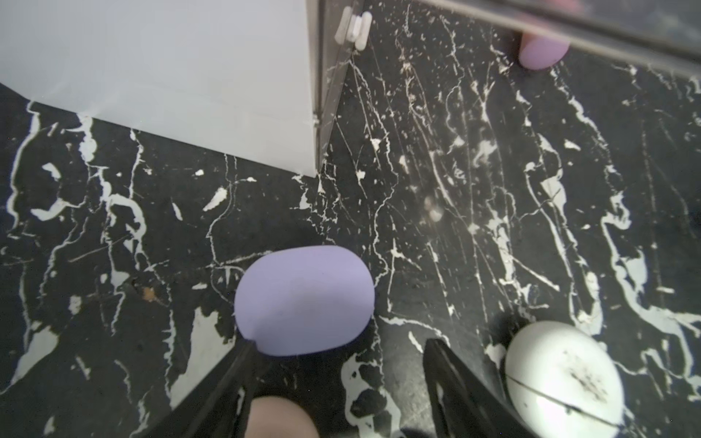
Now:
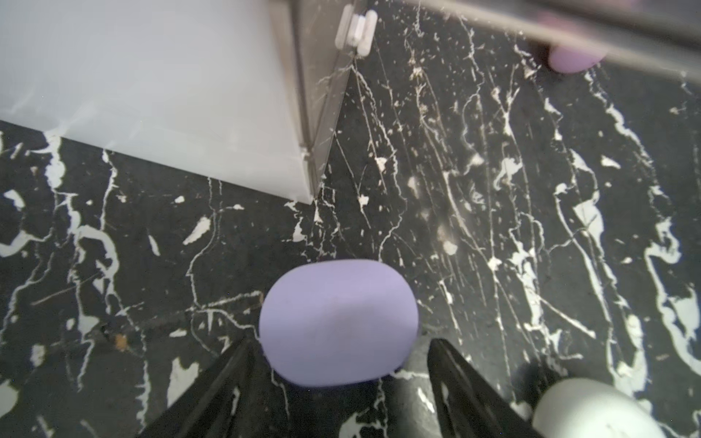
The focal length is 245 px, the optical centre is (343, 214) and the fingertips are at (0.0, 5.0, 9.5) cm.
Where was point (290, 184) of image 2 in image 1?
[297, 158]
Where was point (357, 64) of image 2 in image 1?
[354, 59]
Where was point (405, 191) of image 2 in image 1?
[396, 167]
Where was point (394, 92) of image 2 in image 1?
[387, 83]
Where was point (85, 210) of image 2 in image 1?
[115, 181]
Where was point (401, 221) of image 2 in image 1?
[393, 192]
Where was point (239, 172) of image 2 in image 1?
[252, 148]
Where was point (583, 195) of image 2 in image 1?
[549, 172]
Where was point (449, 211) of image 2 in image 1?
[435, 185]
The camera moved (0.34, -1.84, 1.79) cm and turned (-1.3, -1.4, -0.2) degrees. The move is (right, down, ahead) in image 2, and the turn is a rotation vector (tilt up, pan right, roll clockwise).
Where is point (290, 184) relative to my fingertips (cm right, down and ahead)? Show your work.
Match in image 1: (297, 158)
Lens distortion: small, but non-square pixels can throw off triangulation
Depth ≈ 10.2 cm
Right of the camera = (x - centre x) × depth / focal length = (290 - 343) × 10.2 / 245 = -2.2 cm
Down from the camera = (y - centre y) × depth / focal length = (184 - 214) × 10.2 / 245 = -1.2 cm
Offset = (right, down, depth) - fingertips = (-2.2, -1.2, 10.2) - (0.0, 5.0, 9.5) = (-2.2, -6.2, 0.7) cm
Between the fingers? no
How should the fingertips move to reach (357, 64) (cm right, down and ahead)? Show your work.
Match in image 1: (354, 59)
Lens distortion: small, but non-square pixels can throw off triangulation
Depth ≈ 14.1 cm
Right of the camera ≈ 0.8 cm
Down from the camera ≈ -8.1 cm
Offset = (right, down, depth) - fingertips = (0.8, -8.1, 14.1) - (0.0, 5.0, 9.5) = (0.8, -13.1, 4.6) cm
Between the fingers? no
